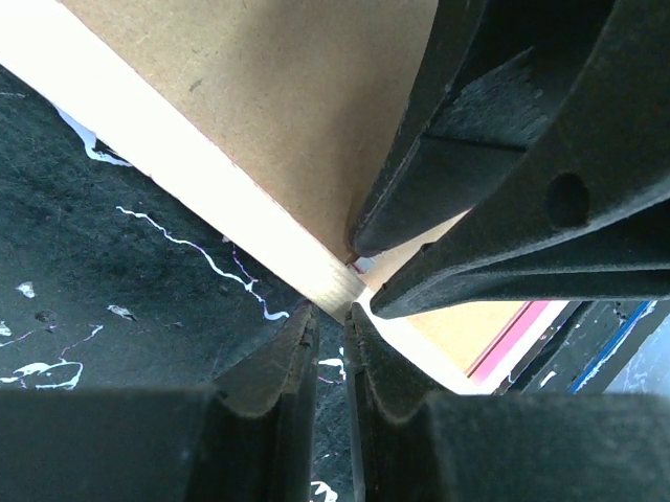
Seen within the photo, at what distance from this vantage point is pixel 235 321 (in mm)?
152

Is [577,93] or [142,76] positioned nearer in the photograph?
[577,93]

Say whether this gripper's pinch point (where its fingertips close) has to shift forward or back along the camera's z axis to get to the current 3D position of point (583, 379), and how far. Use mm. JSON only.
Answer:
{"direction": "forward", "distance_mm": 198}

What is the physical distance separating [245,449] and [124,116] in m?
0.074

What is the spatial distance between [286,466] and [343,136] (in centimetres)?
9.5

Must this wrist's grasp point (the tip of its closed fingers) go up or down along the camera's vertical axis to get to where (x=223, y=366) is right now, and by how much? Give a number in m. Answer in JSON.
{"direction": "down", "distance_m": 0.021}

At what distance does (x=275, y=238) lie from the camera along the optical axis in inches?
4.81

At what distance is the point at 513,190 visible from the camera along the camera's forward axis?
7.7cm

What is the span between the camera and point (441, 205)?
0.438 ft

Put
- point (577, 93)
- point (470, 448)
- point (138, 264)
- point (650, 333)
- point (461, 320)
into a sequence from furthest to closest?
1. point (650, 333)
2. point (461, 320)
3. point (138, 264)
4. point (577, 93)
5. point (470, 448)

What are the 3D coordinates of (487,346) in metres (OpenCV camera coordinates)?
(0.077, 0.048, 0.227)

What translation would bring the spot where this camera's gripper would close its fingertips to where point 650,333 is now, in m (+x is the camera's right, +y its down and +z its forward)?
(0.274, 0.052, 0.235)

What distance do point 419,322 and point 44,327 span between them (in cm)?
13.4

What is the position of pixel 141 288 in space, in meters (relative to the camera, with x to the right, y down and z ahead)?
(-0.056, 0.011, 0.130)

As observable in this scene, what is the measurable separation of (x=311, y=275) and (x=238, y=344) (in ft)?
0.141

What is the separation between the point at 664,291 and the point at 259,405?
0.327 feet

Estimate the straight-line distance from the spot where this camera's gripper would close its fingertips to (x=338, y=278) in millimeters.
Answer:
14

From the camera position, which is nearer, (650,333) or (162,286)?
(162,286)

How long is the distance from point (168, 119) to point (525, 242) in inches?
2.97

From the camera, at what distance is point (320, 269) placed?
0.135m

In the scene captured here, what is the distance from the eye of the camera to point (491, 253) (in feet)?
0.276

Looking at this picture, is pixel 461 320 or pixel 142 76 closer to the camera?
pixel 142 76

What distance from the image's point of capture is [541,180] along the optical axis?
2.76 inches

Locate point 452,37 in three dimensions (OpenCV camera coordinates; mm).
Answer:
(23, -42, 89)

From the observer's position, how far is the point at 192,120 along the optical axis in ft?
0.355

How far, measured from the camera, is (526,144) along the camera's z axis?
11.7cm

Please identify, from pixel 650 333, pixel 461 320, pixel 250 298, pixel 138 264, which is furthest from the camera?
pixel 650 333
